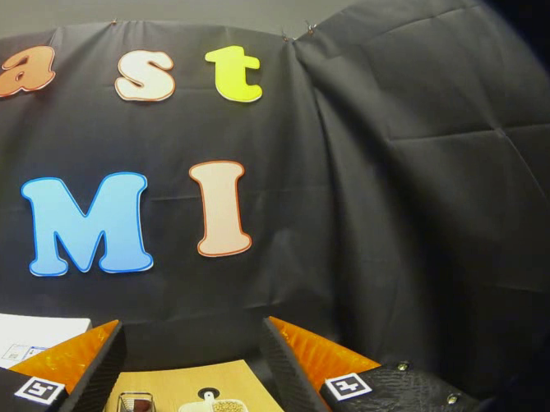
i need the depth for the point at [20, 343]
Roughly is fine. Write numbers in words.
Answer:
twenty-three centimetres
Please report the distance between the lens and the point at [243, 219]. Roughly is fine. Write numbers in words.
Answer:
seventy-five centimetres
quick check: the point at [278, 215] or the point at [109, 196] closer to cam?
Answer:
the point at [109, 196]
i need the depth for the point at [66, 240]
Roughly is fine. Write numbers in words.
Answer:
forty-nine centimetres
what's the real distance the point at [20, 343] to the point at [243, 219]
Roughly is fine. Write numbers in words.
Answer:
sixty-six centimetres
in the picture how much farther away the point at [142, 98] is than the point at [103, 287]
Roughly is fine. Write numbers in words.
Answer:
nine centimetres
